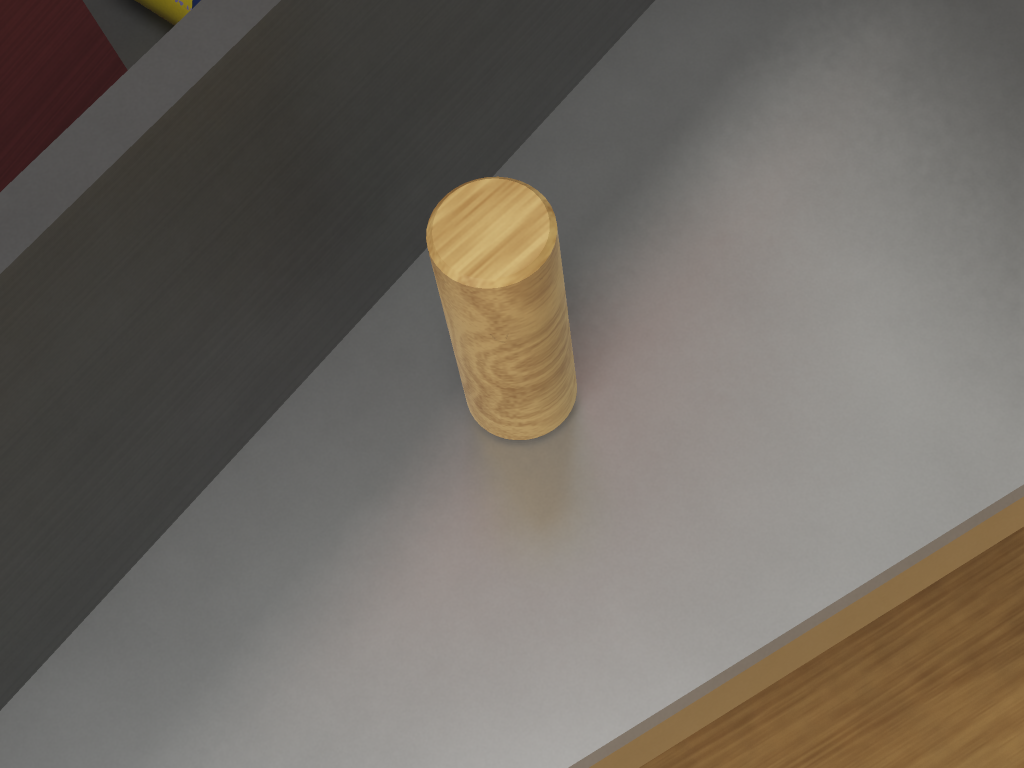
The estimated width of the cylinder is 27 millimetres.
